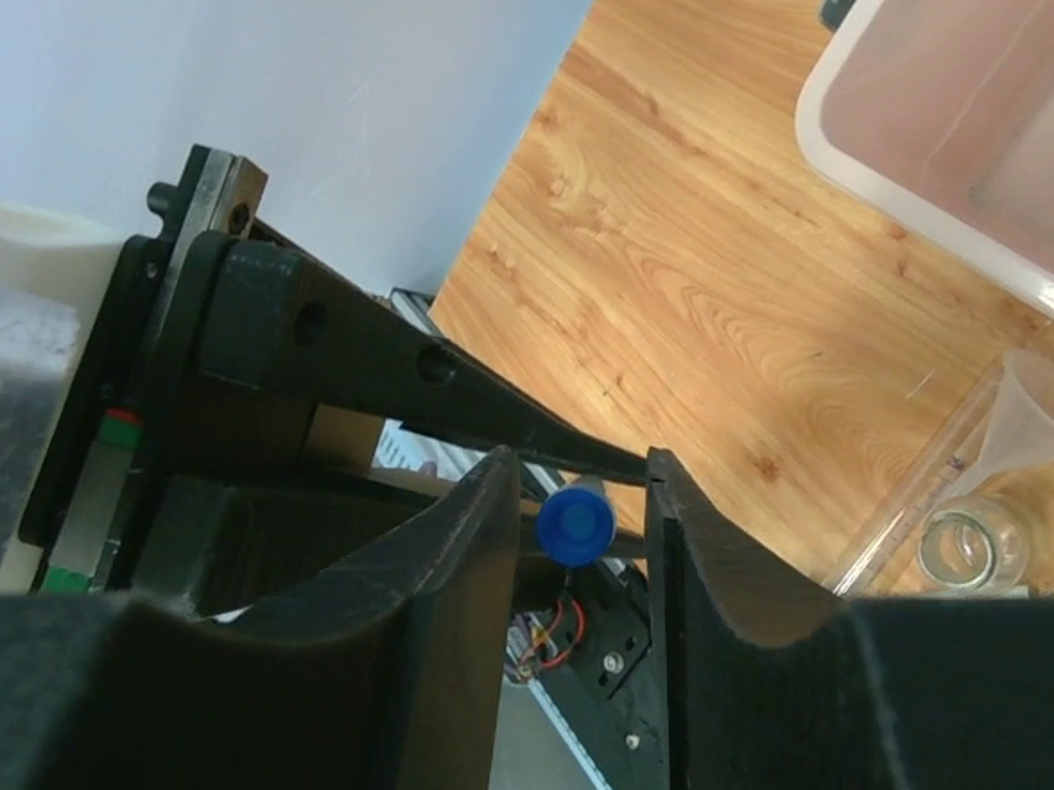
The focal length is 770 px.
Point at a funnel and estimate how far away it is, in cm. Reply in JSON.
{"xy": [1049, 425], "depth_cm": 33.6}
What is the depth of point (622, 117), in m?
0.58
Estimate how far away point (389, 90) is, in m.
0.61
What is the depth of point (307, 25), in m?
0.54
